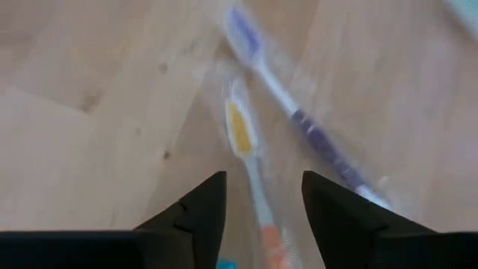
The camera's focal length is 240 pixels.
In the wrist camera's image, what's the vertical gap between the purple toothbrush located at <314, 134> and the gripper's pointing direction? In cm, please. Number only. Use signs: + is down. -1.3
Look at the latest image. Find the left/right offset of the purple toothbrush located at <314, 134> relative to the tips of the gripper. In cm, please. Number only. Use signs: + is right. 2.8
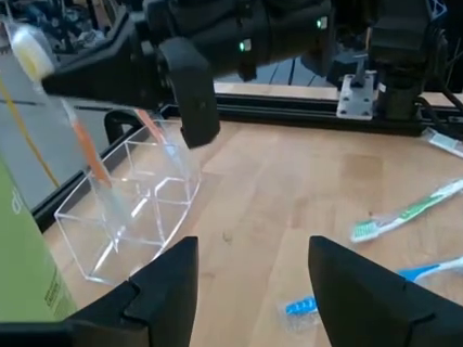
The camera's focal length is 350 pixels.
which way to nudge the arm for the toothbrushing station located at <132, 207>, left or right left
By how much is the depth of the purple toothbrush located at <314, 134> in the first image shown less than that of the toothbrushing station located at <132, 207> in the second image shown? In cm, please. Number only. 28.3
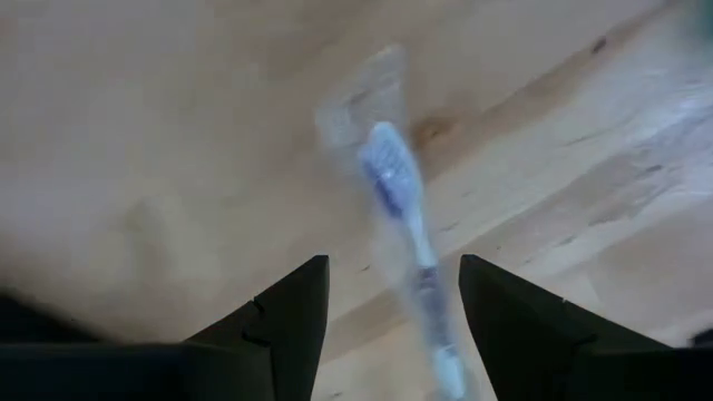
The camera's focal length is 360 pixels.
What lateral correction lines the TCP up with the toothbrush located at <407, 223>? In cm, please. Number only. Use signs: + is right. 0.8
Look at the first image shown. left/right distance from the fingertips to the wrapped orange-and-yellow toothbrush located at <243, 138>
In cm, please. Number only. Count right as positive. -0.9
